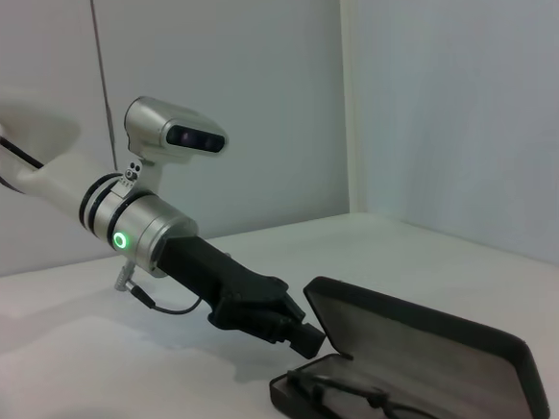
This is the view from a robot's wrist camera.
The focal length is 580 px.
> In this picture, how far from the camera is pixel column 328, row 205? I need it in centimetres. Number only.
92.3
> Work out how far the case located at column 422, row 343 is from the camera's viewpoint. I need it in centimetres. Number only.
33.7
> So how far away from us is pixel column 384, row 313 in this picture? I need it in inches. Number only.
13.8
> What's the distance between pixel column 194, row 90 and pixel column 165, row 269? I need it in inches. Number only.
15.7
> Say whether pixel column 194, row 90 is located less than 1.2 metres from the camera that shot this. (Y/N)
Y.
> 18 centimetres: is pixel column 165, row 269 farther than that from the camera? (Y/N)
Y.
